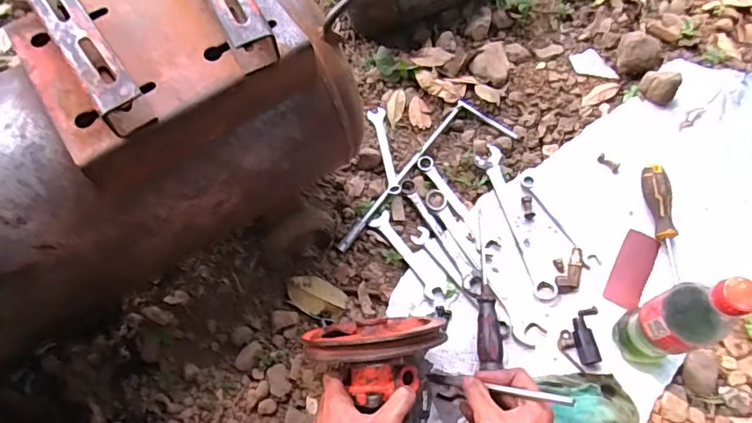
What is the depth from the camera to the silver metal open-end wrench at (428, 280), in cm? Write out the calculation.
Edges: (375, 218), (450, 303)
Physical size across the line of sight ≈ 14.2 cm
Apparent size = √((450 − 375)² + (303 − 218)²) = 113 px
Focal length ≈ 520 px
Distance = focal length × physical size / apparent size = 520 × 14.2 / 113 = 65.3 cm
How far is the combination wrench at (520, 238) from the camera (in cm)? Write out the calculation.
Edges: (487, 145), (556, 300)
Physical size across the line of sight ≈ 21.5 cm
Apparent size = √((556 − 487)² + (300 − 145)²) = 170 px
Distance = focal length × physical size / apparent size = 520 × 21.5 / 170 = 65.8 cm
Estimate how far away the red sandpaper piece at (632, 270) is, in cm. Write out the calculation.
Edges: (646, 234), (617, 305)
Physical size across the line of sight ≈ 9.4 cm
Apparent size = √((646 − 617)² + (305 − 234)²) = 77 px
Distance = focal length × physical size / apparent size = 520 × 9.4 / 77 = 63.5 cm
